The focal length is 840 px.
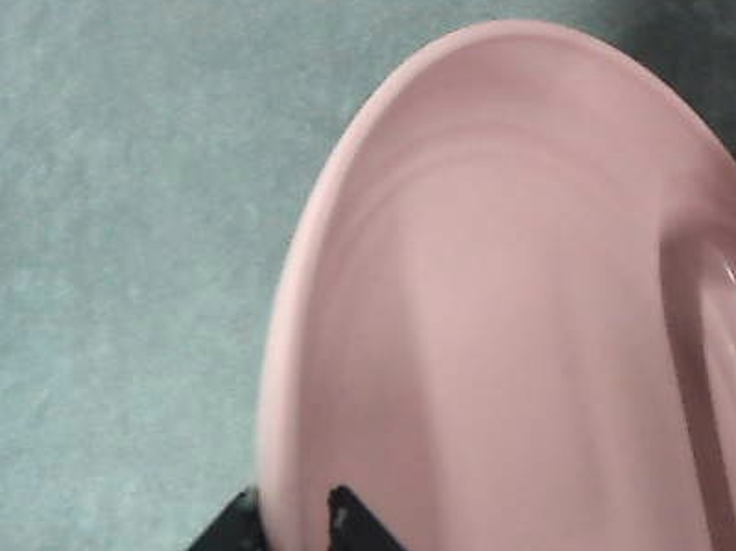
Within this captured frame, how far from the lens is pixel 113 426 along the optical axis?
0.440m

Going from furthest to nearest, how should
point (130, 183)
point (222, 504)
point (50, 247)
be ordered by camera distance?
1. point (50, 247)
2. point (130, 183)
3. point (222, 504)

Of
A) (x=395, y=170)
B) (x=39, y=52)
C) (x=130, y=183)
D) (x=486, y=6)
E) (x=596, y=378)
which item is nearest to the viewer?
(x=395, y=170)

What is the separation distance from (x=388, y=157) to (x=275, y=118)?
265 millimetres

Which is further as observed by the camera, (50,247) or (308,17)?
(50,247)

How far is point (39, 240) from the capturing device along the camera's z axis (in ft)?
1.662

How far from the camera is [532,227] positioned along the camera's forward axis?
0.187 m

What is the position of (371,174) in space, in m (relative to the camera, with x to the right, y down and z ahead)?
(0.001, -0.018, 0.149)

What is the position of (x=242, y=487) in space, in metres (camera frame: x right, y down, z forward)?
(-0.058, 0.099, 0.382)

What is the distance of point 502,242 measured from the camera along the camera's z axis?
0.181 m

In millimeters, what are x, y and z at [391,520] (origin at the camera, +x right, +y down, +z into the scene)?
(4, 43, 146)

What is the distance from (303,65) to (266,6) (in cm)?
4.6

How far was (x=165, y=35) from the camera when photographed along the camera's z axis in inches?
18.41

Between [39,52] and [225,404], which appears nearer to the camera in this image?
[225,404]

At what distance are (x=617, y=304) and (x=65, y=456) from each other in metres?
0.357

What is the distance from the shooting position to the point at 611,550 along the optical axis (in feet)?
0.610

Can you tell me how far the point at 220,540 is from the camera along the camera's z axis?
102 mm

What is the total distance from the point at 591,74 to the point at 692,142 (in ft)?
0.132

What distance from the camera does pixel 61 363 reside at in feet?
1.559

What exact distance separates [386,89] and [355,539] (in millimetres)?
79

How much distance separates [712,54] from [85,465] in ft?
1.174

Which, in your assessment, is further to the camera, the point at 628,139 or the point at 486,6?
the point at 486,6

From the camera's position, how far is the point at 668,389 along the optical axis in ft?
0.693
